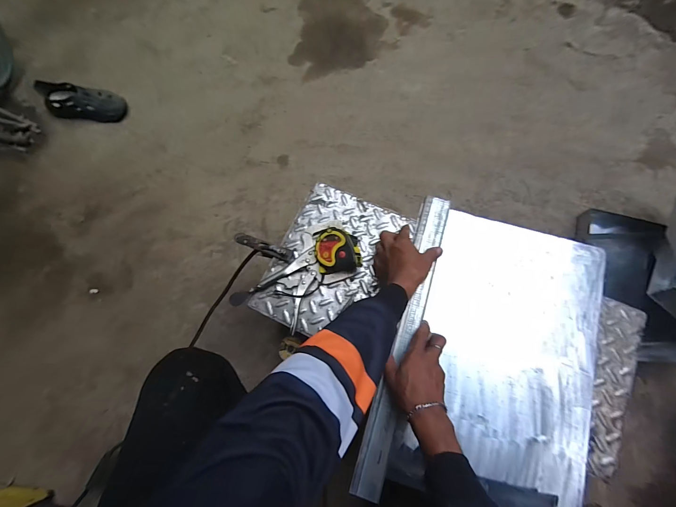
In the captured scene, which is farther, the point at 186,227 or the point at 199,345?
the point at 186,227

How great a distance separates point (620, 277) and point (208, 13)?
5.540ft

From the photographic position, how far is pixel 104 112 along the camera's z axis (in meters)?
1.04

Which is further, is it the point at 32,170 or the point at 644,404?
the point at 32,170

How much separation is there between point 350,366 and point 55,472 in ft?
3.14

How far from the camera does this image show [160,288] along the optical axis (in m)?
0.88

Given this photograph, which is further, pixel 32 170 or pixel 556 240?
pixel 32 170

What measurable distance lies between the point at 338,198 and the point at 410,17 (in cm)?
100.0

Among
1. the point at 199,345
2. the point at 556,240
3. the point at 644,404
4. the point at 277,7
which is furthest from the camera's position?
the point at 277,7

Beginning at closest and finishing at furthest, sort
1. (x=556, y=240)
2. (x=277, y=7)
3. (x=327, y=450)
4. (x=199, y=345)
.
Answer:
(x=327, y=450) < (x=556, y=240) < (x=199, y=345) < (x=277, y=7)

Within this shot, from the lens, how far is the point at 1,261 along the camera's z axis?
87.0 centimetres

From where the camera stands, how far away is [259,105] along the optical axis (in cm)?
106.3

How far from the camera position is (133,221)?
965mm

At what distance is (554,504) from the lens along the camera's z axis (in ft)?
1.53

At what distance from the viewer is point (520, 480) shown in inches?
19.26

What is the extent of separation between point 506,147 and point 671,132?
0.57 m

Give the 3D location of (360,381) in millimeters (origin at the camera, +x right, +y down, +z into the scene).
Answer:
(24, 135, 311)

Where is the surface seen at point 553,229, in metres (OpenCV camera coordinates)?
(0.671, -0.074, 0.922)

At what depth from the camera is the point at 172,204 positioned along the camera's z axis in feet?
3.21

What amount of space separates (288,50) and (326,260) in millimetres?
984

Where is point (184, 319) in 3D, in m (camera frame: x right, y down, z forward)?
(-0.448, 0.191, 0.861)

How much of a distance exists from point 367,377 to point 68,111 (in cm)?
135.7

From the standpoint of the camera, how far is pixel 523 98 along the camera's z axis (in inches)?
39.35
